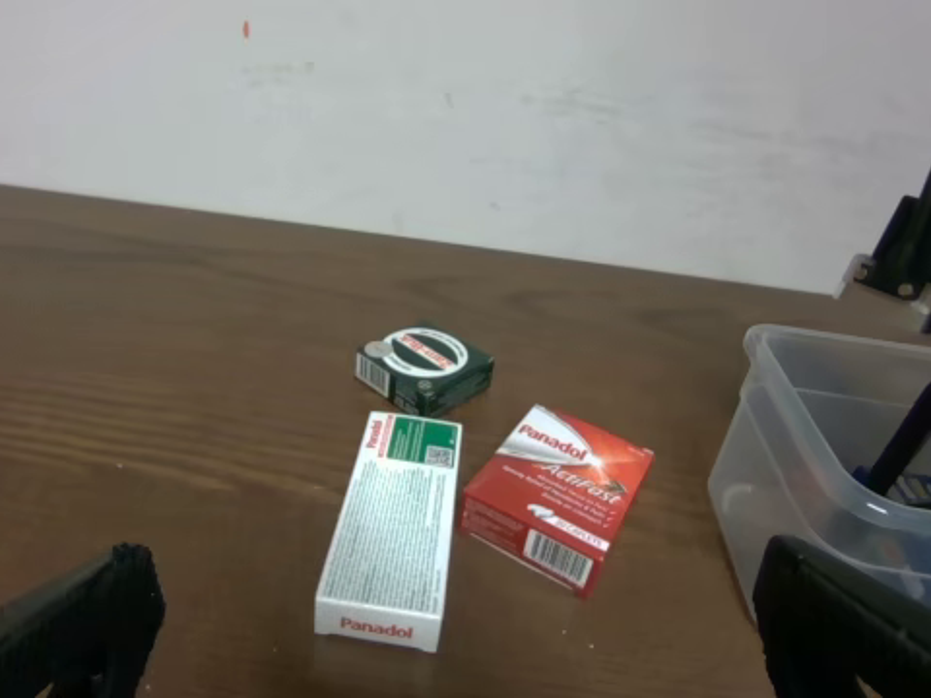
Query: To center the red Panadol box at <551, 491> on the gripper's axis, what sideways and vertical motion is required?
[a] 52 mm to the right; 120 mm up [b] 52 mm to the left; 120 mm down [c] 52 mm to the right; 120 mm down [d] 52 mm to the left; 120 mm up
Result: [c] 52 mm to the right; 120 mm down
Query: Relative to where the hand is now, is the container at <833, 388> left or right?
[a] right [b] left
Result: [a] right
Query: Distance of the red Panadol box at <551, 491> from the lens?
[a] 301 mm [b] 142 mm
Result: [a] 301 mm
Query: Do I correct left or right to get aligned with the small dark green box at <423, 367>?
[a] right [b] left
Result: [b] left
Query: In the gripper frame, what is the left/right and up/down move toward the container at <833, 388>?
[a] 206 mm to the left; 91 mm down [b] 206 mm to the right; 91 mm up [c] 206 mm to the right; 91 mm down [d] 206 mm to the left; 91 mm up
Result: [c] 206 mm to the right; 91 mm down
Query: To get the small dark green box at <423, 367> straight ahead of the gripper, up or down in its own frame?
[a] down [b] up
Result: [a] down
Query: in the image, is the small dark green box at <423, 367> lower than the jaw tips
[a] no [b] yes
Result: [a] no
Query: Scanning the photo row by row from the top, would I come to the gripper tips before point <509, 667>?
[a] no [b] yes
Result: [b] yes
